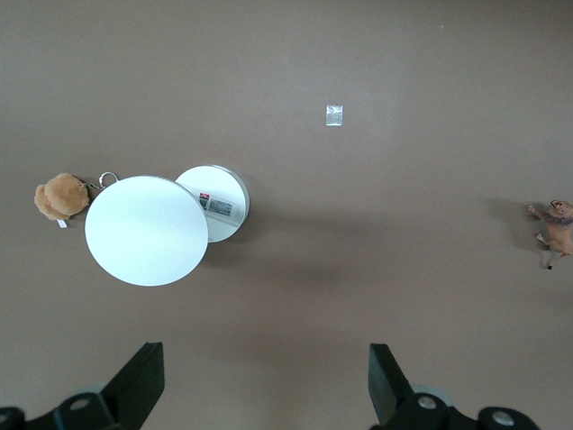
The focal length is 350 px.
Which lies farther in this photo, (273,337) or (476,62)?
(273,337)

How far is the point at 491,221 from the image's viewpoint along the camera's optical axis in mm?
546

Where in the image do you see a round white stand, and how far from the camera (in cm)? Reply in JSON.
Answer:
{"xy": [147, 229], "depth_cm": 34.9}

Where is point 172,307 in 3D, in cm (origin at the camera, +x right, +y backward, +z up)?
(-19.6, -59.8, -15.9)

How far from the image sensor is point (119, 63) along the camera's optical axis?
0.524 metres

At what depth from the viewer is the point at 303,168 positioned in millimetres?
543

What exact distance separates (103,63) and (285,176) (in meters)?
0.321

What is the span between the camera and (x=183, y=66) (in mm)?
521

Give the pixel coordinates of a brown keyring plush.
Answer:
(58,197)

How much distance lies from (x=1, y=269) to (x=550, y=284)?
92.2 centimetres

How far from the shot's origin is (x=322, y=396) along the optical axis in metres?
0.619

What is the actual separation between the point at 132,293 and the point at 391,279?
0.437 m

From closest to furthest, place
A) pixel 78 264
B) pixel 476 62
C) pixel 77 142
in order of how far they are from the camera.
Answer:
pixel 476 62 → pixel 77 142 → pixel 78 264

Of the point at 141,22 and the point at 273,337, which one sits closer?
the point at 141,22

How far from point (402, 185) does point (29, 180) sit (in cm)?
59.7

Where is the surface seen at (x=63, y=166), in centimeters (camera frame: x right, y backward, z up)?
(-35.6, -55.7, 7.8)

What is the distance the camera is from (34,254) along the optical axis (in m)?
0.589

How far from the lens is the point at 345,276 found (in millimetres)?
574

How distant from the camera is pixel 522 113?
51.3cm
